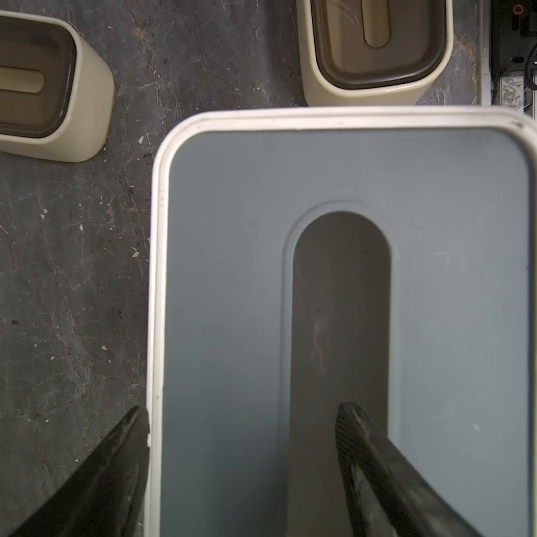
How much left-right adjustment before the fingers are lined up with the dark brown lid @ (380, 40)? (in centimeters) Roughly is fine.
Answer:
right: 12 cm
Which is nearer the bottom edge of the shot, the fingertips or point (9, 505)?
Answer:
point (9, 505)
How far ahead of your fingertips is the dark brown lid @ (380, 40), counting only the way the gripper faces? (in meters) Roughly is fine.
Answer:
about 0.25 m
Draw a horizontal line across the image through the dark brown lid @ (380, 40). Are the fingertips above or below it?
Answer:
below
